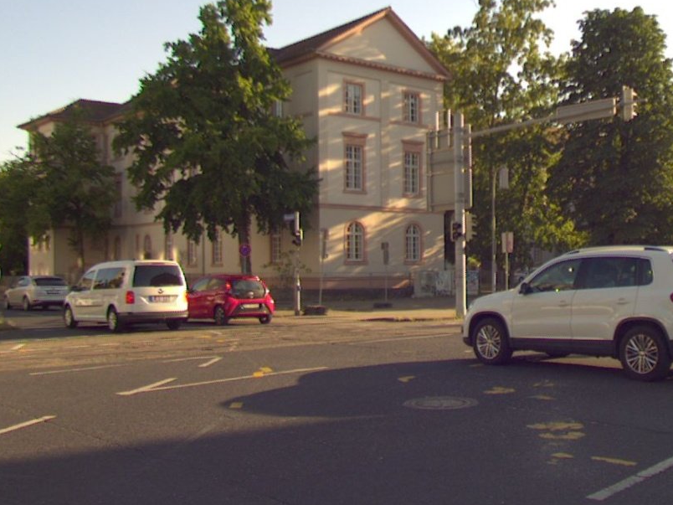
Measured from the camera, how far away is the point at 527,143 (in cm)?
4929

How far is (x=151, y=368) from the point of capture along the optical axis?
12.9m

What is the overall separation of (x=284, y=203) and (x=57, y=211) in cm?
2665

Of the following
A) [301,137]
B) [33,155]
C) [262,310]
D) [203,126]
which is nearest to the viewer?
[262,310]

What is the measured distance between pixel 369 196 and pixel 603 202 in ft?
43.0

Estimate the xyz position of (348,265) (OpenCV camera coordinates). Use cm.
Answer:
(74, 72, 4571)

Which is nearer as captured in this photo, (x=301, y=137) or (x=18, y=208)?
(x=301, y=137)

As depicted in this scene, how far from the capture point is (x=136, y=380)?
37.9 ft

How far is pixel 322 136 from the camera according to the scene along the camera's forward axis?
1771 inches

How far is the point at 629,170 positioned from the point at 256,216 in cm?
2168

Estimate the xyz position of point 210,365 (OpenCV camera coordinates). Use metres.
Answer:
(-1.86, 1.66, 13.23)

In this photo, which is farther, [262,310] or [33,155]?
[33,155]

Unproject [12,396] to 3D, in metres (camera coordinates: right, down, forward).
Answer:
(-3.57, 1.57, 10.16)

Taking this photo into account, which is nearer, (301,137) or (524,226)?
(301,137)

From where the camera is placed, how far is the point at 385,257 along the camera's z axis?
38755 mm

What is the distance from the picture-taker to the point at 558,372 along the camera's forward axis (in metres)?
10.6

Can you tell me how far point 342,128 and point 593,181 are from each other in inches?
577

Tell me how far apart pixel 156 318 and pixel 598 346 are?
1359cm

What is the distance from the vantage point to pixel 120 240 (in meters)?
65.8

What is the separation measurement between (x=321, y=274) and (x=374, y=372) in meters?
33.6

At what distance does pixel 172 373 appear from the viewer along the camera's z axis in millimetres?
12165

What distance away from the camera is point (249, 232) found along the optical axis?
166ft

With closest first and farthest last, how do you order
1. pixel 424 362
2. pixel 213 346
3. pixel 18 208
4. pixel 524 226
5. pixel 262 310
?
1. pixel 424 362
2. pixel 213 346
3. pixel 262 310
4. pixel 524 226
5. pixel 18 208
